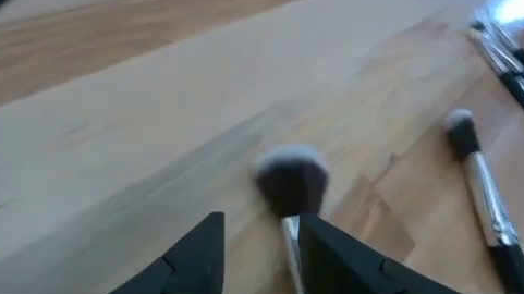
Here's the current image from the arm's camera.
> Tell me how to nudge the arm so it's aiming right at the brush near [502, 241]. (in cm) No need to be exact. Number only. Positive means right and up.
12, -3
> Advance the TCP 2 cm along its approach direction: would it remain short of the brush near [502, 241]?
yes
